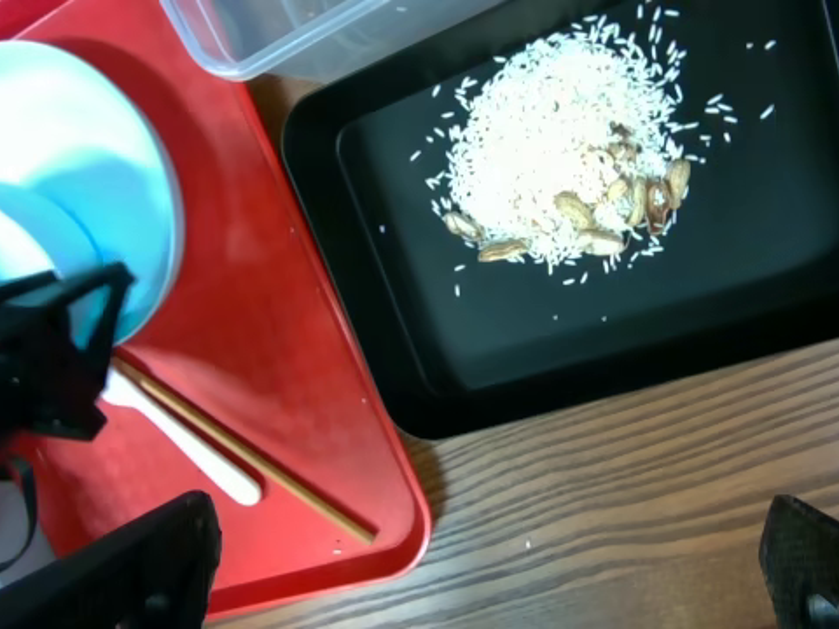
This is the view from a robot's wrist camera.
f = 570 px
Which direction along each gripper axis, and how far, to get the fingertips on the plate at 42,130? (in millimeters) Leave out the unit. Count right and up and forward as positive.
(-274, 31, 284)
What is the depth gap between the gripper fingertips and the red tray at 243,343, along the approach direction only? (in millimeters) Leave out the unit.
242
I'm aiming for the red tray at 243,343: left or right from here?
left
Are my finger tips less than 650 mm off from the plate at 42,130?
Yes.
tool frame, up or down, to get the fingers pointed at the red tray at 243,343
down
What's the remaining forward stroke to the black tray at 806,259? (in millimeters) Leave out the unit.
193
